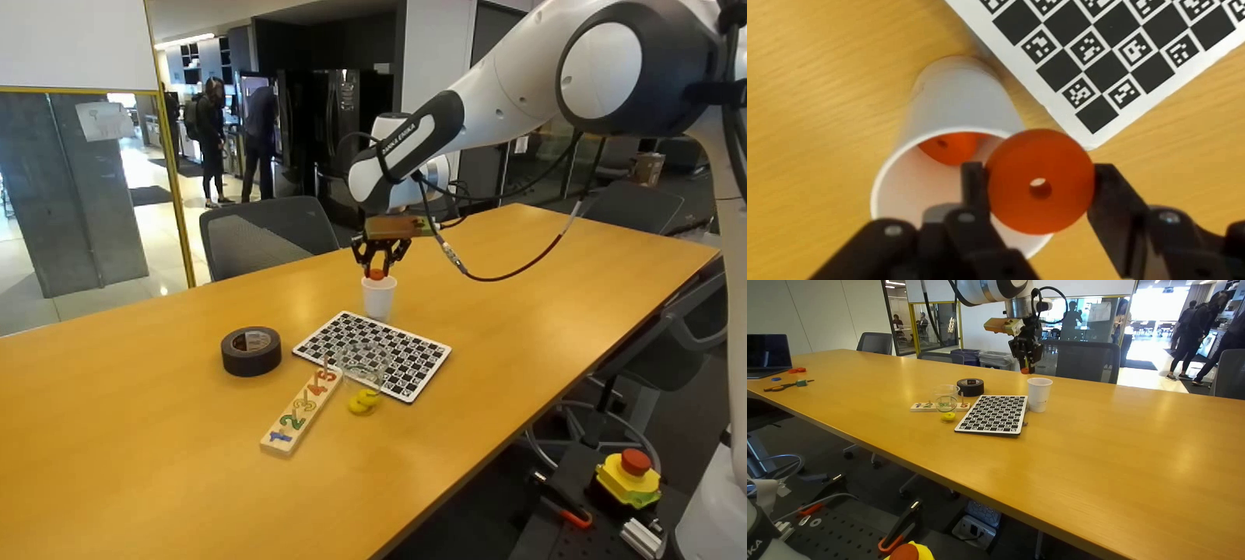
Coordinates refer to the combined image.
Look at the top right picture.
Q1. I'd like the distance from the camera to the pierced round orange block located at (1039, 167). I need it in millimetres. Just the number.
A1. 158

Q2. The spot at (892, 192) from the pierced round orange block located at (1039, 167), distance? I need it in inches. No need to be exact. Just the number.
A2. 4

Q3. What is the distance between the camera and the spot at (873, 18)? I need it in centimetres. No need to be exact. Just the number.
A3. 28

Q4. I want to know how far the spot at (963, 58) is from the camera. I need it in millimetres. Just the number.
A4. 291

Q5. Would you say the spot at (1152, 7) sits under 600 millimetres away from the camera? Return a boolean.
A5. true

